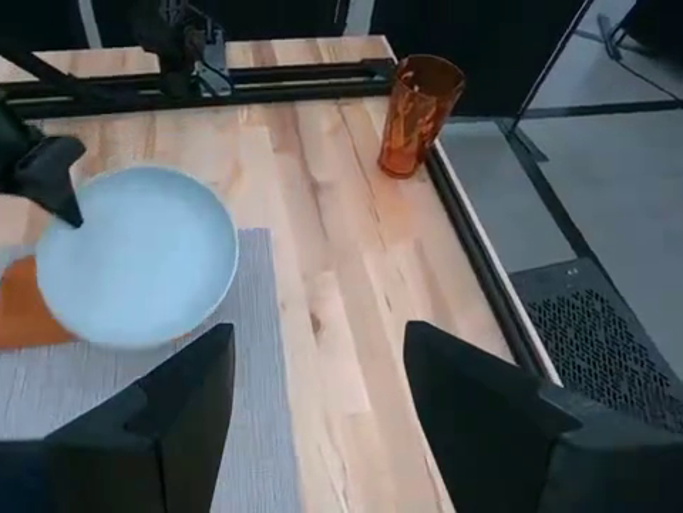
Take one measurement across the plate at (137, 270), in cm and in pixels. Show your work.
Real span ≈ 19.2 cm
Edge pixels: (68, 328), (208, 188)
Span in pixels = √((208 − 68)² + (328 − 188)²) = 198 px
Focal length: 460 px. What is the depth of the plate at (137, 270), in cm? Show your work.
Depth = focal length × real span / span in pixels = 460 × 19.2 / 198 = 44.6 cm
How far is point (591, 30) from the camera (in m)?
2.629
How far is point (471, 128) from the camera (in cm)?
205.9
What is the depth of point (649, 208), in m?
1.836
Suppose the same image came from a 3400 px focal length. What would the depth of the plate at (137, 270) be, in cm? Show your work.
Depth = focal length × real span / span in pixels = 3400 × 19.2 / 198 = 329.7 cm
